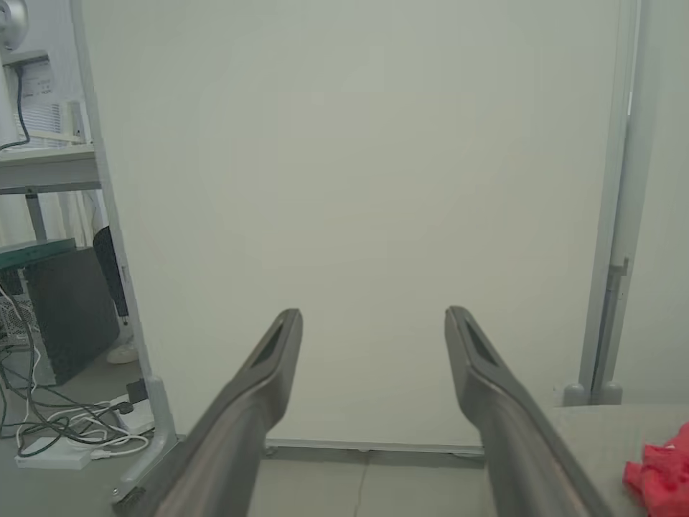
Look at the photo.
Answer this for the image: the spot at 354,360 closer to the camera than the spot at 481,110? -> no
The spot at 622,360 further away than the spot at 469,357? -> yes
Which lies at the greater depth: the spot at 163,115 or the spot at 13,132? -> spot at 13,132
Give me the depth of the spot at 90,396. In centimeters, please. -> 119.6
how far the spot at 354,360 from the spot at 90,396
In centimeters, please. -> 100.6
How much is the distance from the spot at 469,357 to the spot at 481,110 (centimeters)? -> 61.0
